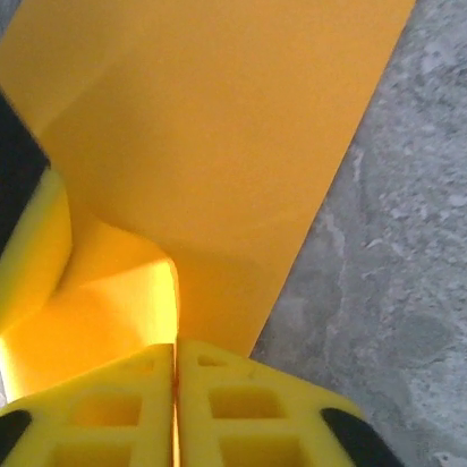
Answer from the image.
fingertips to the paper seen at (227, 116), forward component along the tool axis only?
About 4.1 cm along the axis.
From the wrist camera view, is the paper seen at (227, 116) on the gripper's left side? Reply YES or NO.
NO
